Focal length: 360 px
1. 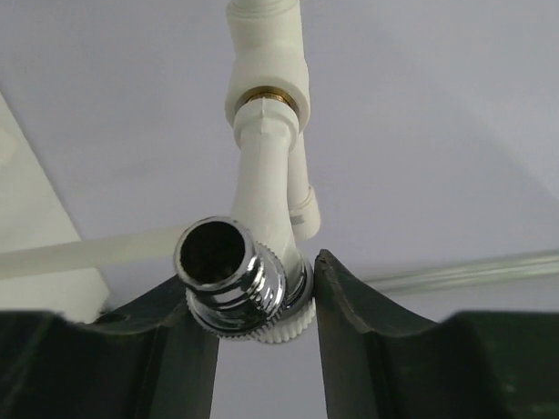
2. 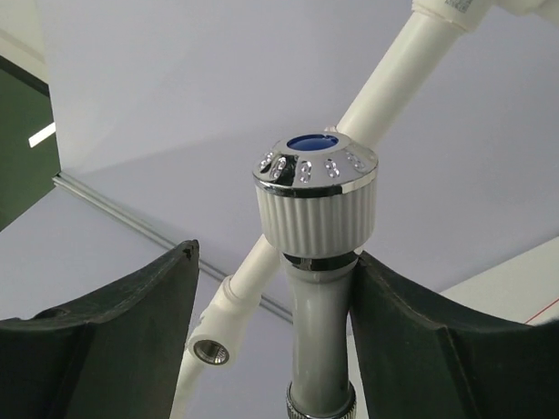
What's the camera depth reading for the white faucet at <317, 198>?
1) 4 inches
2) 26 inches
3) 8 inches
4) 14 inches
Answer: 1)
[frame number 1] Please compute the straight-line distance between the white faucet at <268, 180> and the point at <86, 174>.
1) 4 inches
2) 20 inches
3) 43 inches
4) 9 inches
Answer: 2)
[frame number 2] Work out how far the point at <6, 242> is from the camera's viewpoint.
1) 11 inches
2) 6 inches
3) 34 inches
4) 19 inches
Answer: 3)
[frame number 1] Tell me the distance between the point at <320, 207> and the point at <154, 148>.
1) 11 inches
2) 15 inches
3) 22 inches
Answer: 1)
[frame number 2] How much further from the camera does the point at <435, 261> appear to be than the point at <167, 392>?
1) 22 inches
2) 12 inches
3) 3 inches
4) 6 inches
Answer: 1)
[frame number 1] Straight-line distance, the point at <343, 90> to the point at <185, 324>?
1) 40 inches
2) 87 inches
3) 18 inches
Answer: 3)
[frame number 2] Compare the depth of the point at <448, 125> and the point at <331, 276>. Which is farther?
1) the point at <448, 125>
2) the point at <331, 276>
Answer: 1)
